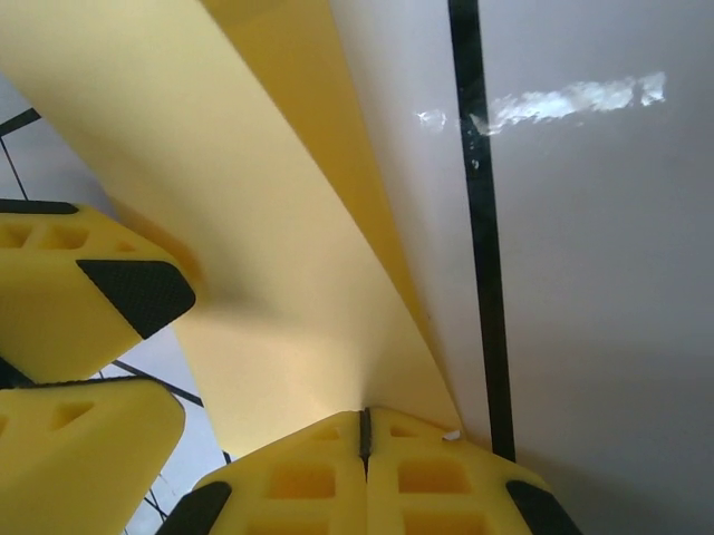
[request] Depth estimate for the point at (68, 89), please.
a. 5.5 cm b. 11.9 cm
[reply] b. 11.9 cm
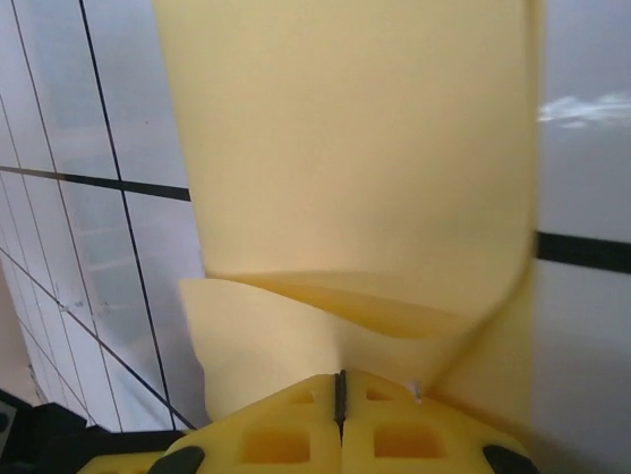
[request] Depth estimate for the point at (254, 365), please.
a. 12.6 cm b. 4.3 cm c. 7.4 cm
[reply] a. 12.6 cm
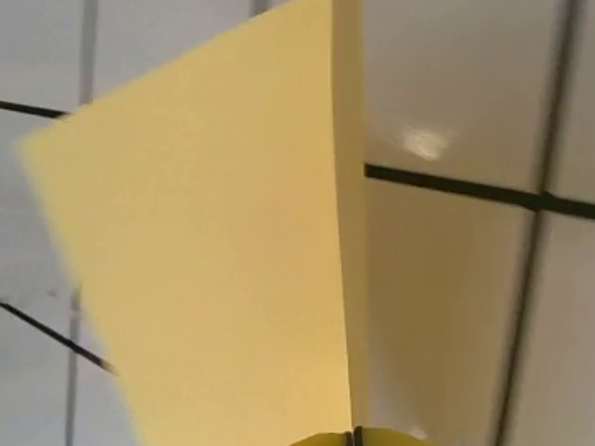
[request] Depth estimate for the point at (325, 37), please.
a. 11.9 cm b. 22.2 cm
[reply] a. 11.9 cm
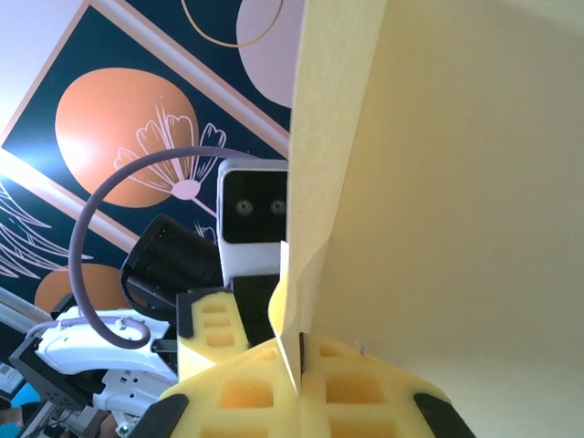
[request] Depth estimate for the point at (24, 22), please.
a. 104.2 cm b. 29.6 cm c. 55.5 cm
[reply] c. 55.5 cm
